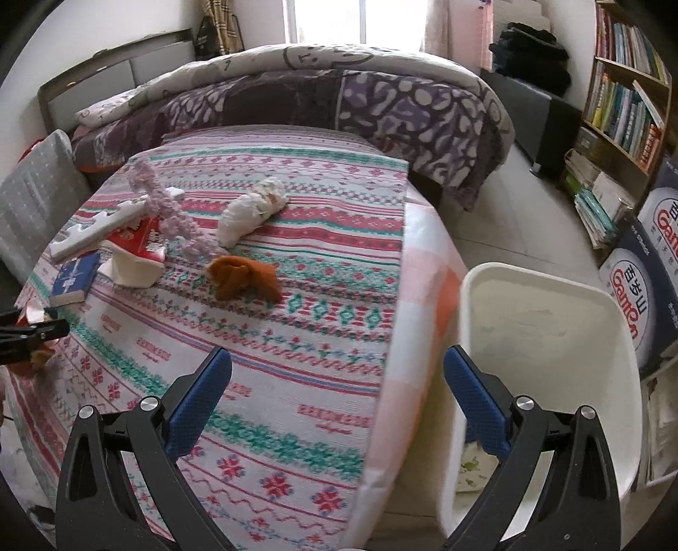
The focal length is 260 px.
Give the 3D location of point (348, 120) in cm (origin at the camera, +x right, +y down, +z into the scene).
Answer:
(1.7, -28.7, 41.8)

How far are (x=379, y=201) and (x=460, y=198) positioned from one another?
268 millimetres

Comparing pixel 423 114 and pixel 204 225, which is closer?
pixel 204 225

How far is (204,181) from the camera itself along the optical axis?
11.55 inches

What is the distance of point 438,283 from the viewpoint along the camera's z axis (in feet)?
0.631

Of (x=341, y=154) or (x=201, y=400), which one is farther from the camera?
(x=341, y=154)

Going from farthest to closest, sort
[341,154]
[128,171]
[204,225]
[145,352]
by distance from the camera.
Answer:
[128,171] → [341,154] → [204,225] → [145,352]

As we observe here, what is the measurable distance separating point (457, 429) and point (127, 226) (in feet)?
0.931

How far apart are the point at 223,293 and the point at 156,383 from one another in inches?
3.38

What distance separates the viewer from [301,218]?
0.782 ft

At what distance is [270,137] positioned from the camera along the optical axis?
37.1 cm

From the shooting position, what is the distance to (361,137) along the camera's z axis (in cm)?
39.3

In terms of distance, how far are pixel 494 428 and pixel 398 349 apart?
0.313 ft

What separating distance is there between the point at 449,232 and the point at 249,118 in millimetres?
544

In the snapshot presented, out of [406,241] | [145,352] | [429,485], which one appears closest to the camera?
[429,485]

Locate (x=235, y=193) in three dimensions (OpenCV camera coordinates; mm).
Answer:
(-118, -97, 273)

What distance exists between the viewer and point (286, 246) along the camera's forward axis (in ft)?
0.711

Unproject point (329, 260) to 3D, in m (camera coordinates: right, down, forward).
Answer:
(-0.007, -0.013, 0.202)

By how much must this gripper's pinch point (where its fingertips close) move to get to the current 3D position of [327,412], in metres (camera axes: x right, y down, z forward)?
(-0.007, 0.039, 0.004)

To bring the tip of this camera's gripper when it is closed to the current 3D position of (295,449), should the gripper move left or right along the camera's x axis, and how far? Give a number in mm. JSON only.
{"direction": "left", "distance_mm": 25}

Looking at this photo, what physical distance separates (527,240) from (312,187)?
0.659 metres

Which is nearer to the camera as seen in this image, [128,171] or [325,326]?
[325,326]

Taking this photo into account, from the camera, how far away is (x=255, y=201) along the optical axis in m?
0.217

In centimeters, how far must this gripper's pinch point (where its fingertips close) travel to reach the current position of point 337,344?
3.1

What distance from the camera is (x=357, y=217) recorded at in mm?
239

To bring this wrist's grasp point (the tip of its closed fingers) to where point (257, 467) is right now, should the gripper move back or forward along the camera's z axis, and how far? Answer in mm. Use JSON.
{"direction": "back", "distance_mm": 18}

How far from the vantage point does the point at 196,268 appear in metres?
0.205
